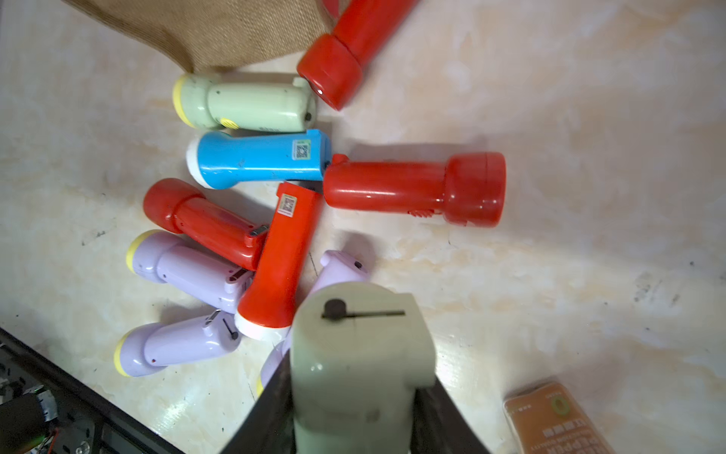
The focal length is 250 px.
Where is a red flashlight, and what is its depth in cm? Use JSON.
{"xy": [459, 188], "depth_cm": 15.6}
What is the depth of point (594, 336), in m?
0.17
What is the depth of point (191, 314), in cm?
27.6
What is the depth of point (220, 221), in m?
0.22
